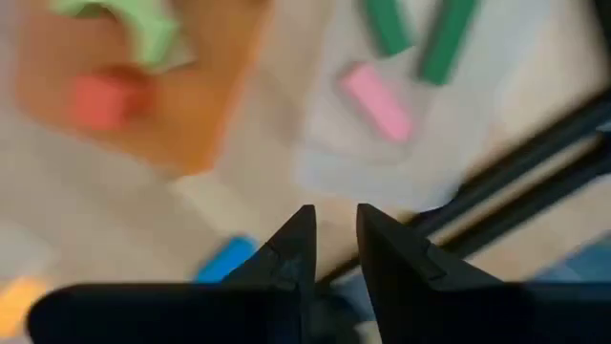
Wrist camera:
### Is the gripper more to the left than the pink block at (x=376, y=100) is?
Yes

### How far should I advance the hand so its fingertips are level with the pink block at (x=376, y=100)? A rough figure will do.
The pink block at (x=376, y=100) is 17 cm ahead.

